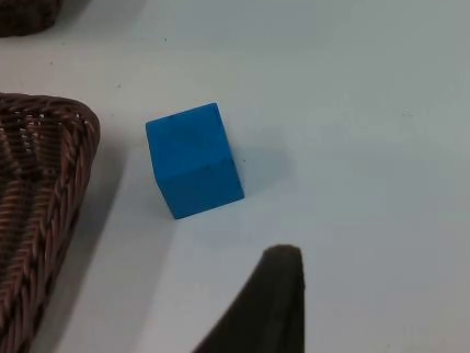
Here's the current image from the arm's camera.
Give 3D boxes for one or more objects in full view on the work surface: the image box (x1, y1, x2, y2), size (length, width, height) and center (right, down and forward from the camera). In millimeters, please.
1. blue cube: [146, 103, 244, 219]; [51, 48, 47]; [-25, -9, 454] mm

